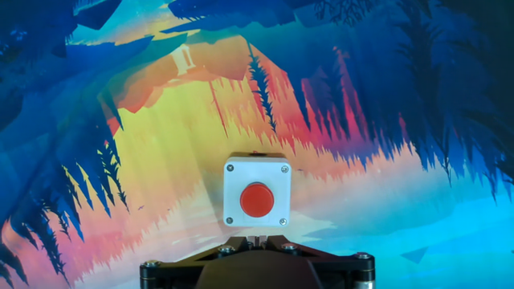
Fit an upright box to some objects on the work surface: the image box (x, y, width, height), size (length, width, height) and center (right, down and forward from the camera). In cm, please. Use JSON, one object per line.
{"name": "white red button box", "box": [223, 153, 69, 74], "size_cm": [7.5, 7.1, 8.9], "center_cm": [0.0, 4.8, 40.6]}

